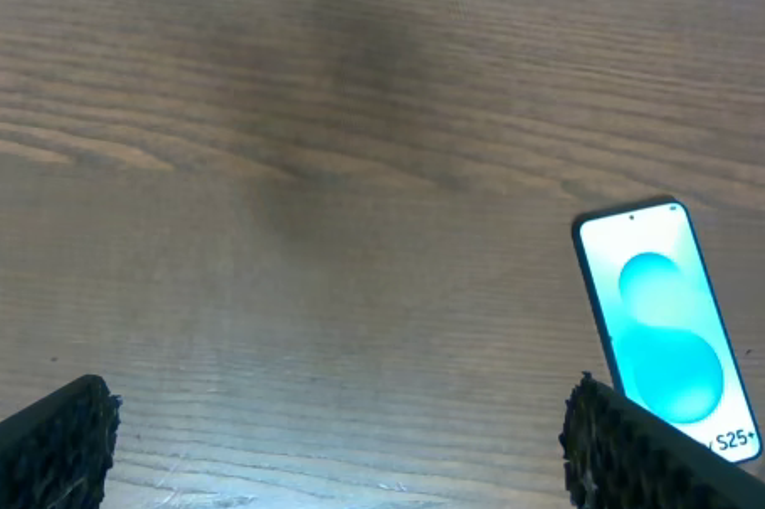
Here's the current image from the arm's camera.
Q: lateral offset of the phone from the end effector's fingertips.
191 mm to the right
tcp to the phone along the approach axis, how far
183 mm
